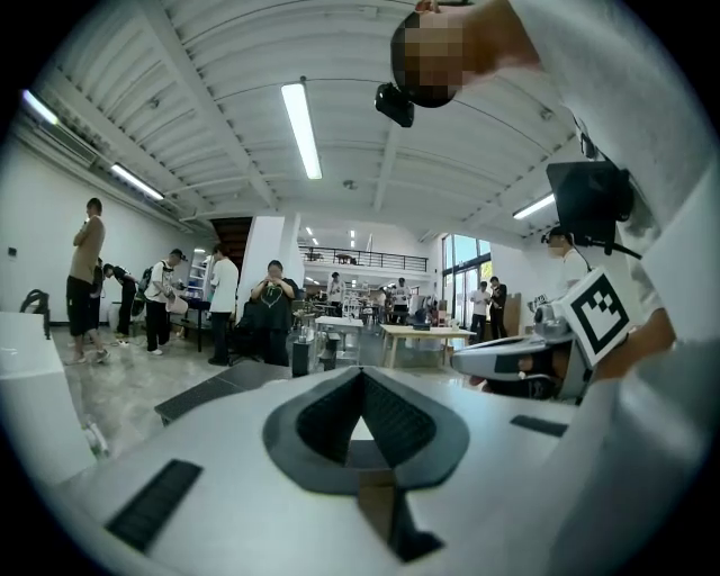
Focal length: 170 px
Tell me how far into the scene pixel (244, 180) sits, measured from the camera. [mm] ~2254 mm
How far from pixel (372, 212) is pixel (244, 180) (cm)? ~227.0 cm
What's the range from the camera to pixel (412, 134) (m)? ~1.270 m
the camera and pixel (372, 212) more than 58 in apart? Yes
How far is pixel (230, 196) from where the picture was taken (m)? ~2.548 m
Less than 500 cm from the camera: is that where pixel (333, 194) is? Yes
